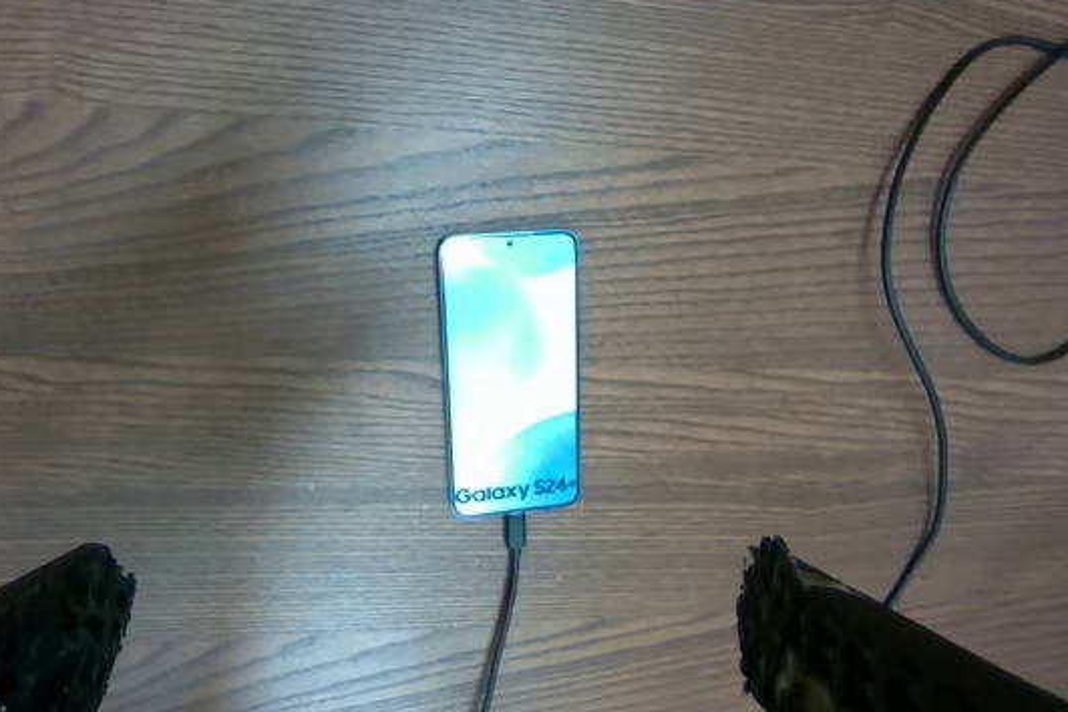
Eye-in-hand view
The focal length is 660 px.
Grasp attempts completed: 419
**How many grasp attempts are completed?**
419 grasp attempts are completed.

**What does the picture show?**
A smartphone with a bright screen lies on a wood-grain surface with a dark cable plugged into its bottom end, and dark gripper fingers show at the lower corners.

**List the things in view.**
A phone, dark cable, a wood-grain surface and two dark gripper fingers are in view.

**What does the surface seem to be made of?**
It seems to be made of wood or a wood-look laminate.

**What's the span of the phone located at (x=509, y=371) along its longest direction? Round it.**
Maybe 0.16 metres.

